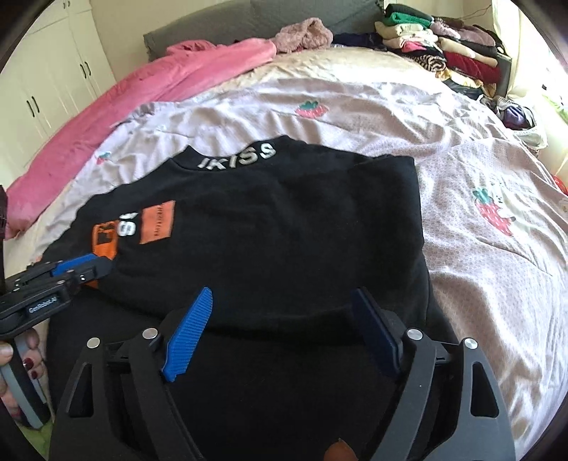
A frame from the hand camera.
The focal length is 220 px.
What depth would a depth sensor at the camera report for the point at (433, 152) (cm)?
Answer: 20.9 cm
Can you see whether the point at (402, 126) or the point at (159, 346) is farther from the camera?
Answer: The point at (402, 126)
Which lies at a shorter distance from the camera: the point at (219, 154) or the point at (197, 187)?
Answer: The point at (197, 187)
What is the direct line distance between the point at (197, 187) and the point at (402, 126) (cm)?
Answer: 27.7 cm
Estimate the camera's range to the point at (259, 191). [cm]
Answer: 19.9 cm
